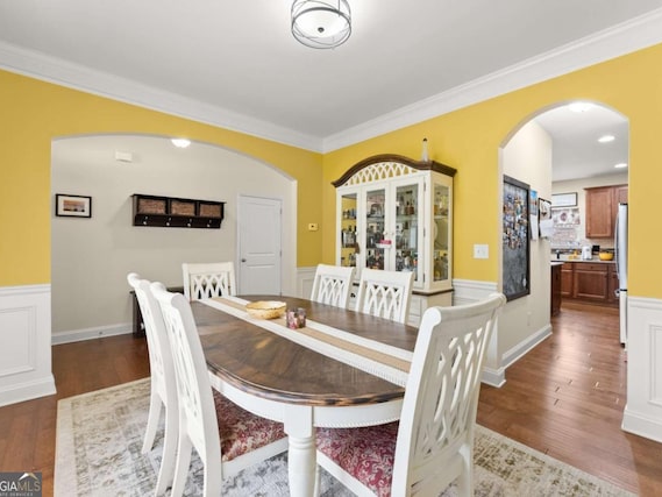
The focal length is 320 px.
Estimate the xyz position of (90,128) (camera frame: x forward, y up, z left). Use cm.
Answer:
(274, 99, 199)

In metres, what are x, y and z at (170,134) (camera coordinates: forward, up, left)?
(3.16, 1.10, 1.54)

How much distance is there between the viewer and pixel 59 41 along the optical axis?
2.31m

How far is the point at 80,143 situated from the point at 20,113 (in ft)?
5.19

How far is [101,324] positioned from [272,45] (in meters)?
3.84

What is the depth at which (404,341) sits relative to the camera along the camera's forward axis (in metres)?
1.49

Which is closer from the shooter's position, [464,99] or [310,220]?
[464,99]

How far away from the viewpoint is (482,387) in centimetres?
270

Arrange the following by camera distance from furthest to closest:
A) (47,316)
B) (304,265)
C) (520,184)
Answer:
(304,265) > (520,184) > (47,316)

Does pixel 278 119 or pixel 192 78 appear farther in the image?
pixel 278 119

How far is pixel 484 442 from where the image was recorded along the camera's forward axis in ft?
6.28

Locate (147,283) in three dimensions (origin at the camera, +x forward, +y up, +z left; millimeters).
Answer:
(1546, -164, 860)

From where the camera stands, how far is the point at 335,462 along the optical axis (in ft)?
3.74

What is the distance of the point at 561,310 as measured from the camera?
568cm

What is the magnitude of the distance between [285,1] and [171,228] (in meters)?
3.51

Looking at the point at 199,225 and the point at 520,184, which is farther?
the point at 199,225

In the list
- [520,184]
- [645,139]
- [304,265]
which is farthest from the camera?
[304,265]

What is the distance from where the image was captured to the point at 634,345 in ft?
6.62

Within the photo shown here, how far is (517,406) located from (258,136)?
11.7 ft

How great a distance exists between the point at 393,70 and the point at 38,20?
7.85 feet

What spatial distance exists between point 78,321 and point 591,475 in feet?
16.2

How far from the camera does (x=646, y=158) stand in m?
1.99

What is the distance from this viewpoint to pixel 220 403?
1.44 metres
